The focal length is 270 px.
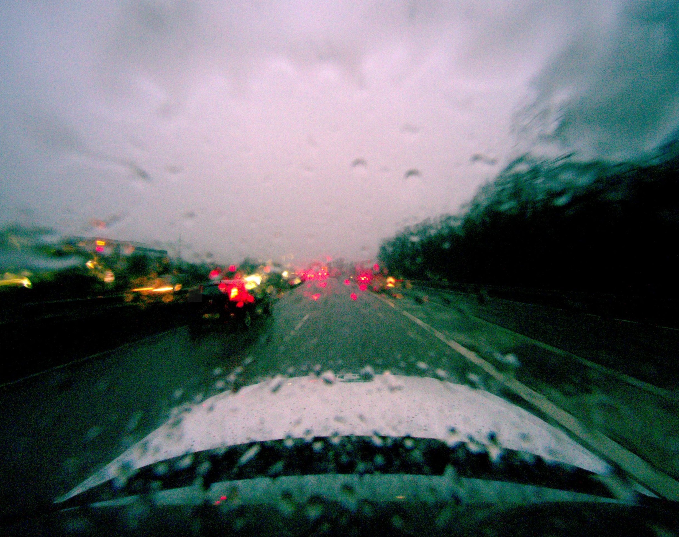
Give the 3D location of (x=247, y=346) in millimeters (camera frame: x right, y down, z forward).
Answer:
(-1975, 1670, 5856)

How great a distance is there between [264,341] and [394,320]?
1586 cm

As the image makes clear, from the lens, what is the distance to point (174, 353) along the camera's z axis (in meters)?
5.84

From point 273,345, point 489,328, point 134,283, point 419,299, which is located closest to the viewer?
point 273,345

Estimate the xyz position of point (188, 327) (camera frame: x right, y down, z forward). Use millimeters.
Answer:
(-3377, 1306, 6125)

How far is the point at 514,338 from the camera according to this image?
19.9 feet

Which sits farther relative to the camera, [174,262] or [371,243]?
[174,262]

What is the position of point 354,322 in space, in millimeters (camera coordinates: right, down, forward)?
(460, 1626, 8161)

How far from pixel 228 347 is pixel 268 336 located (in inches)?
38.5

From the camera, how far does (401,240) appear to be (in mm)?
20793

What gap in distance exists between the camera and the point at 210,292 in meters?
6.59

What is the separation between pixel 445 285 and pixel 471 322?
22006mm

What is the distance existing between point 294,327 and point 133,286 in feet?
82.8

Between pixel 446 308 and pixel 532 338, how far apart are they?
4.89 m

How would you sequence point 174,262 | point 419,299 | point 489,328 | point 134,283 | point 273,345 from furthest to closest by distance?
point 174,262 > point 134,283 > point 419,299 > point 489,328 > point 273,345

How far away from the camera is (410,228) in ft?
67.0

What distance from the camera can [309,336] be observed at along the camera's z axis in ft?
21.2

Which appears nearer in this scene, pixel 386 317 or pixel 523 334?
pixel 523 334

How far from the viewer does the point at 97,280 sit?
2209 centimetres

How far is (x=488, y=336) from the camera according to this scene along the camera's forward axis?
6.27 metres

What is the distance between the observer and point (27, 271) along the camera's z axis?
47.1 meters

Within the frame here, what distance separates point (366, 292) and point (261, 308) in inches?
512

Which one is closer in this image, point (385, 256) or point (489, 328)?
point (489, 328)
